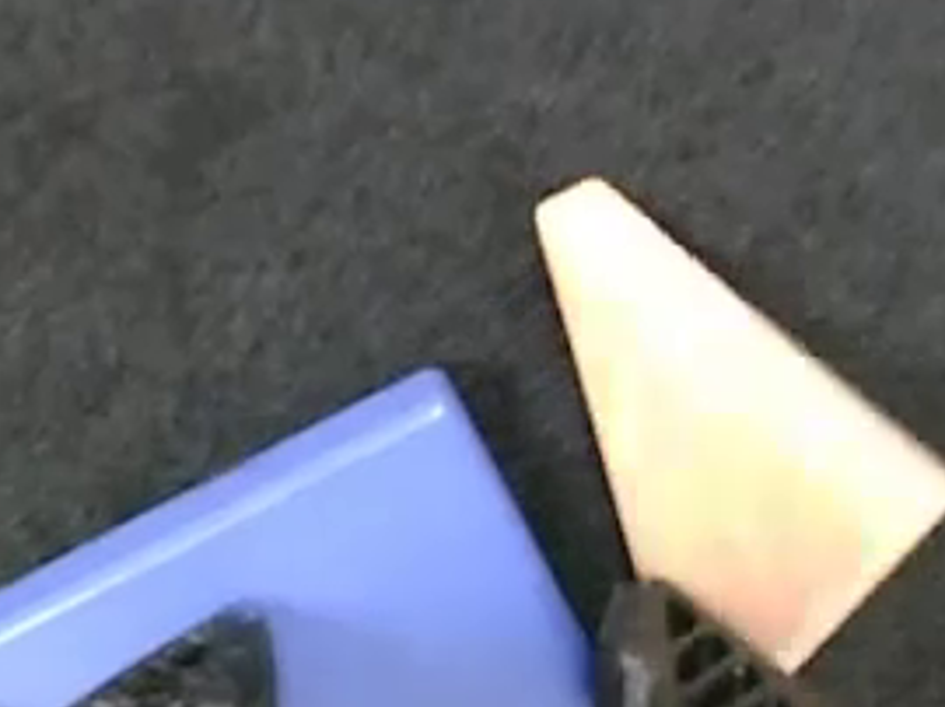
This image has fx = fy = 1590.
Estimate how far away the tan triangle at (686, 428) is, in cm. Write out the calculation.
Physical size ≈ 2.0 cm
Endpoints: (616, 513), (775, 322)
Size in pixels = √((775 - 616)² + (513 - 322)²) = 249 px
Depth = focal length × physical size / size in pixels = 1590 × 2.0 / 249 = 12.8 cm
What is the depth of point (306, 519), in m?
0.122
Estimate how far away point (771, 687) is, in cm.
11.4
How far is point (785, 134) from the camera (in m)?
0.123
